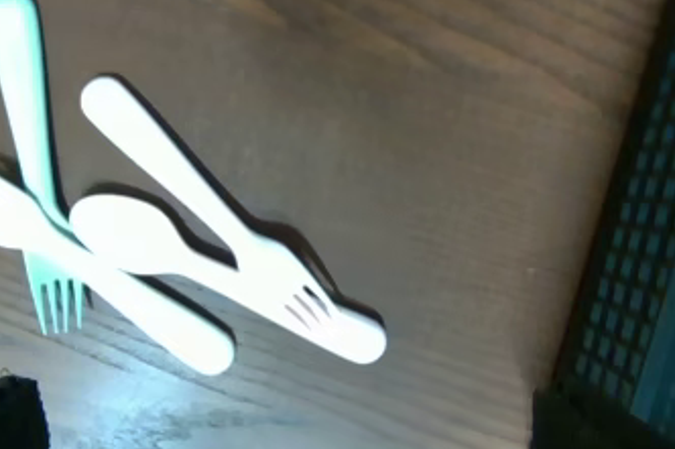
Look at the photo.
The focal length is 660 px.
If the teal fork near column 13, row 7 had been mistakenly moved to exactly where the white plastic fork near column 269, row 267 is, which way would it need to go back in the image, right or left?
left

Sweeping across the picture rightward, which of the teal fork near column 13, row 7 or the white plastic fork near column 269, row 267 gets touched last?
the white plastic fork

